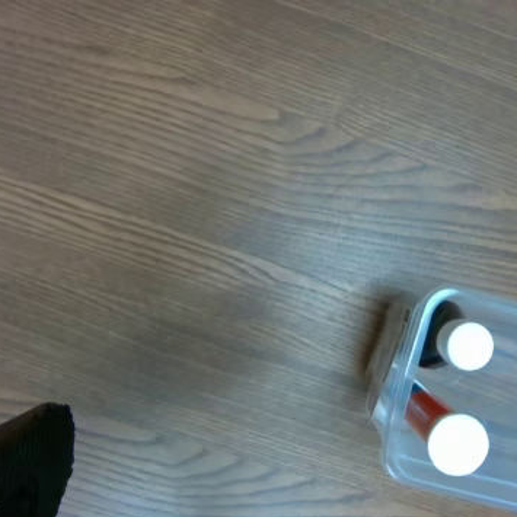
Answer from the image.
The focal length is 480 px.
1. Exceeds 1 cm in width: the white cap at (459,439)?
Yes
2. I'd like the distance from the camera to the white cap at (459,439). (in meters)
It's about 0.263 m away.
